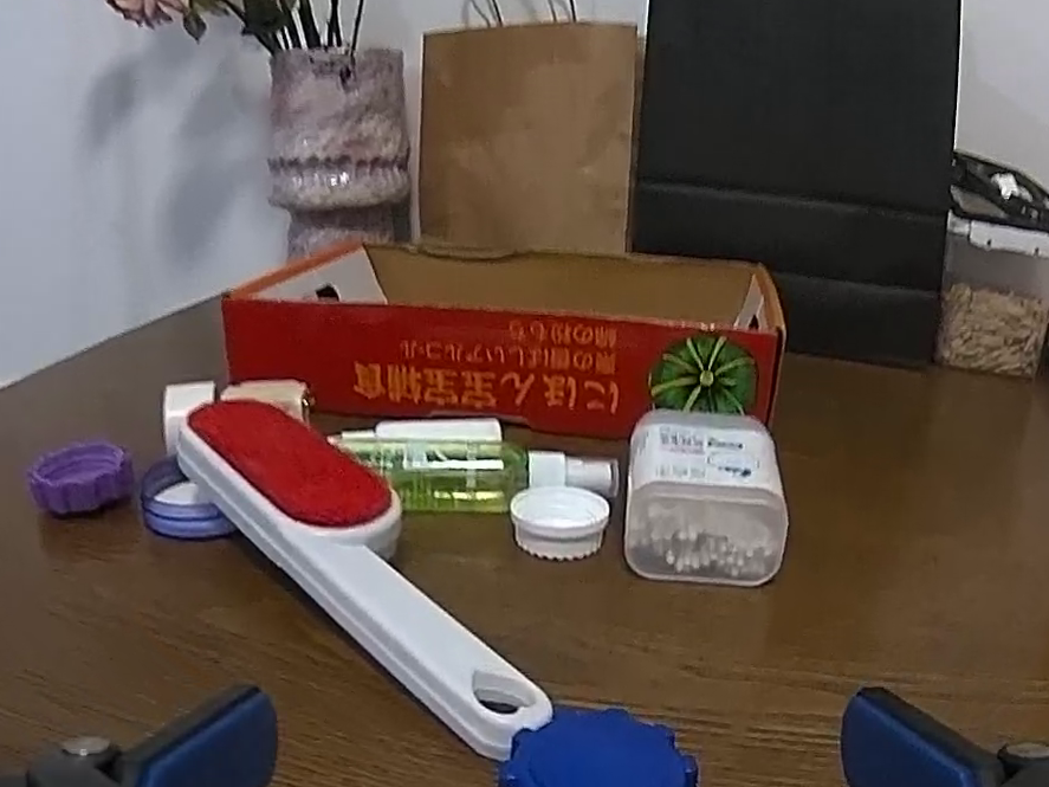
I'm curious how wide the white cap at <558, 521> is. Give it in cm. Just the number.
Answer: 4.0
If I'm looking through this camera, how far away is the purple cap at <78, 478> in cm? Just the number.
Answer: 37.4
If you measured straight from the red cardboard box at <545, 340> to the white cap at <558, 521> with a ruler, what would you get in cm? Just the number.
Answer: 14.7
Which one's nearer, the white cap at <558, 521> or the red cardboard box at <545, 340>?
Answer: white cap
